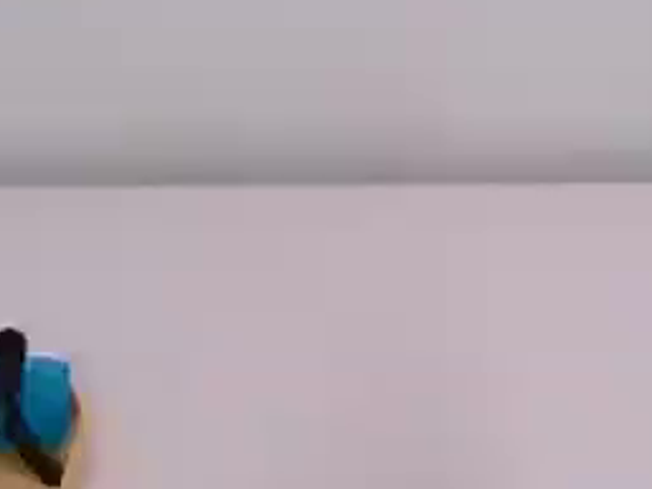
Estimate, in the real 3D scene, the distance from point column 183, row 257 to point column 244, row 345.
0.083 m
What's the range from the camera to point column 183, row 257?
0.507 m
Is point column 244, row 345 or is point column 21, row 219 the farther one from the camera?
point column 21, row 219
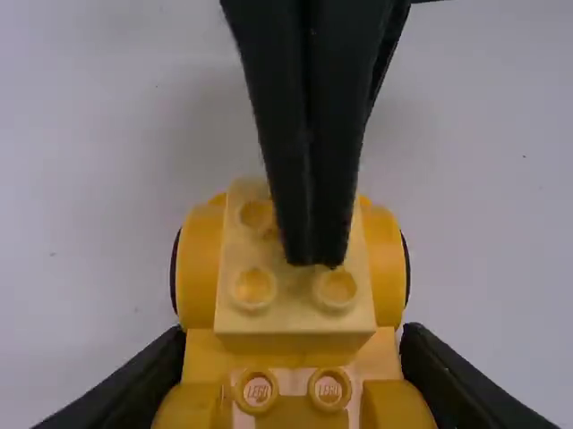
Estimate, in the real 3D scene, the distance from point column 356, row 394 to point column 137, row 55.
0.169 m
What's the range from the camera to point column 136, row 288?
0.108 m
Is point column 232, row 273 or is point column 379, row 167 the farther one from the camera?
point column 379, row 167
